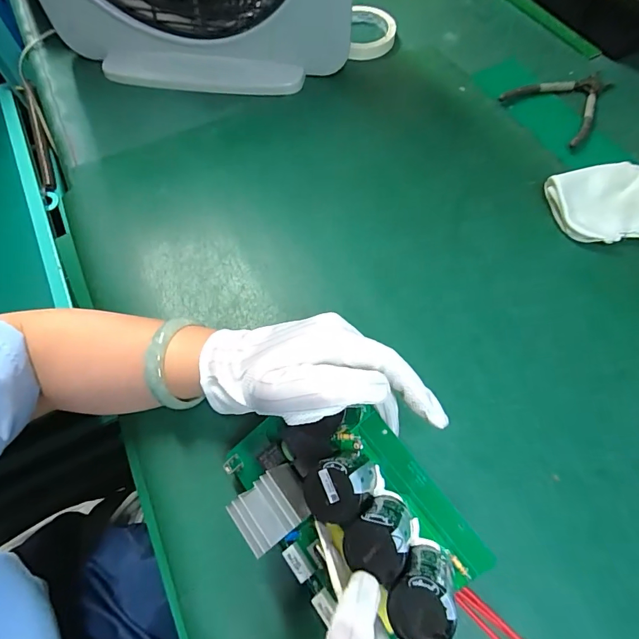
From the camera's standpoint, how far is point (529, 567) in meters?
0.299

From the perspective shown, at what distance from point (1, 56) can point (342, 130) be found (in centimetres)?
58.5

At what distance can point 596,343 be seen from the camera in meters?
0.369

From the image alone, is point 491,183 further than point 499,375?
Yes

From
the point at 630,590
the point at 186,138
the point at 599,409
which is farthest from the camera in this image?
the point at 186,138

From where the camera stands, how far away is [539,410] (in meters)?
0.349

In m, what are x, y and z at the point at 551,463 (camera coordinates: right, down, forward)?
(0.185, 0.115, 0.330)

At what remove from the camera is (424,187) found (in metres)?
0.444

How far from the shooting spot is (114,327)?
31.8cm

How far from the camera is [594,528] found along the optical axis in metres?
0.309

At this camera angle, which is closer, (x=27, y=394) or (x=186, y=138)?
(x=27, y=394)

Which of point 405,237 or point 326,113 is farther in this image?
point 326,113

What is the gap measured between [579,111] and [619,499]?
432mm

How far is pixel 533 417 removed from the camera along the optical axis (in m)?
0.347

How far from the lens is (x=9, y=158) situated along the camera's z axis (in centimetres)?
76.7

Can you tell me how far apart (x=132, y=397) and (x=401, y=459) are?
0.203 meters

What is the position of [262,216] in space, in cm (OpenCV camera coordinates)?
(-6.1, -10.9, 43.9)

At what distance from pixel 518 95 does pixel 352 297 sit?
35.3 cm

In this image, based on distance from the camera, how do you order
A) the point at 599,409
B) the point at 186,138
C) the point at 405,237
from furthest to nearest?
the point at 186,138 → the point at 405,237 → the point at 599,409

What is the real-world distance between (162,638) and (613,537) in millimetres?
385

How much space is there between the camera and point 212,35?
1.618ft

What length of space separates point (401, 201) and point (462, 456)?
26.0 cm

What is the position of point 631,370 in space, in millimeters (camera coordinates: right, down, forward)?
(269, 44, 356)
